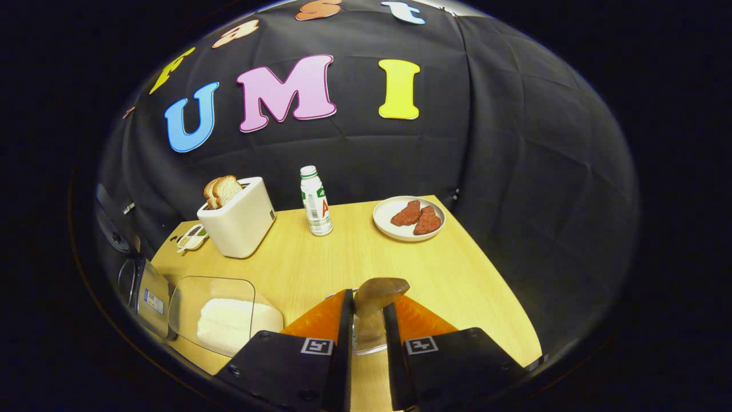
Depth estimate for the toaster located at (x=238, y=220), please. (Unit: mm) Approx. 364 mm.
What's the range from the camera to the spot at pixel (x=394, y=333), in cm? Approx. 7.6 cm.
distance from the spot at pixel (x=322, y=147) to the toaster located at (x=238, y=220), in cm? Approx. 41.2 cm.
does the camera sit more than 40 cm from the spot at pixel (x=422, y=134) Yes.
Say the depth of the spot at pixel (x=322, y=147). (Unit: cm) Approx. 61.8 cm.
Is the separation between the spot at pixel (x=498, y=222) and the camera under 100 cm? Yes.
